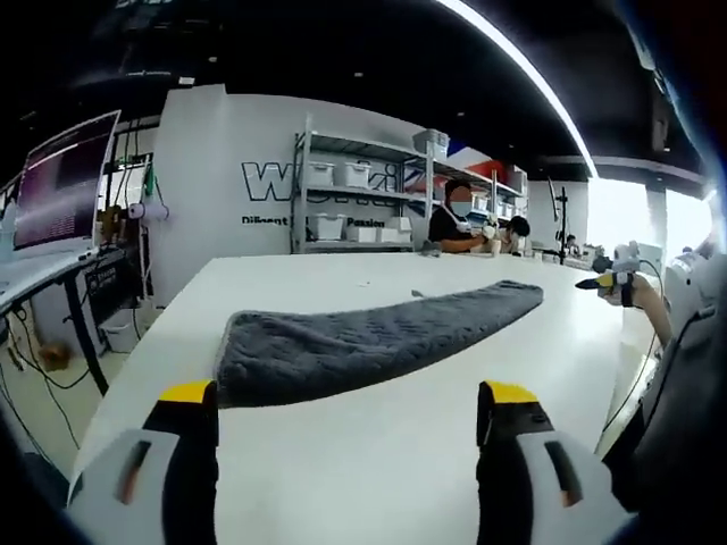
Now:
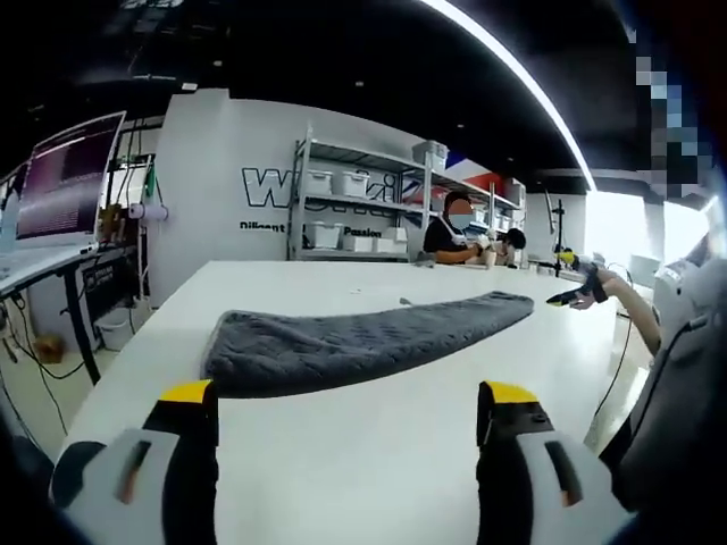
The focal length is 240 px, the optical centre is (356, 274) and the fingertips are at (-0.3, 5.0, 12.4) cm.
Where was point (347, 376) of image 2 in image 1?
[366, 377]
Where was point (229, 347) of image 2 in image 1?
[241, 351]
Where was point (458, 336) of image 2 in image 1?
[474, 329]
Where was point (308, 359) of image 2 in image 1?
[327, 360]
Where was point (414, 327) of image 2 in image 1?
[429, 320]
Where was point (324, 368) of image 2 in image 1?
[344, 369]
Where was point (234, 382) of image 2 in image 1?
[250, 390]
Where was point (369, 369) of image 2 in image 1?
[389, 368]
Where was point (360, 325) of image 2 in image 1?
[374, 320]
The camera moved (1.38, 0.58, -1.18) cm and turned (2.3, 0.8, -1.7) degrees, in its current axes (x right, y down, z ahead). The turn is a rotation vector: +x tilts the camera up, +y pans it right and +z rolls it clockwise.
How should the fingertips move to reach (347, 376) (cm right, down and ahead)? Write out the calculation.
In image 1: (366, 377)
Lens distortion: too large to triangulate
Depth ~ 23.3 cm
Right of the camera ~ -0.9 cm
Down from the camera ~ 10.5 cm
From the fingertips = (right, down, depth) - fingertips = (-0.9, 10.5, 23.3) - (-0.3, 5.0, 12.4) = (-0.6, 5.5, 10.9) cm
Would the fingertips close on that exact spot? no
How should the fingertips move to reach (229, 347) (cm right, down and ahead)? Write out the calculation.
In image 1: (241, 351)
Lens distortion: too large to triangulate
Depth ~ 22.7 cm
Right of the camera ~ -13.8 cm
Down from the camera ~ 8.0 cm
From the fingertips = (right, down, depth) - fingertips = (-13.8, 8.0, 22.7) - (-0.3, 5.0, 12.4) = (-13.5, 3.0, 10.3) cm
Would the fingertips close on that exact spot? no
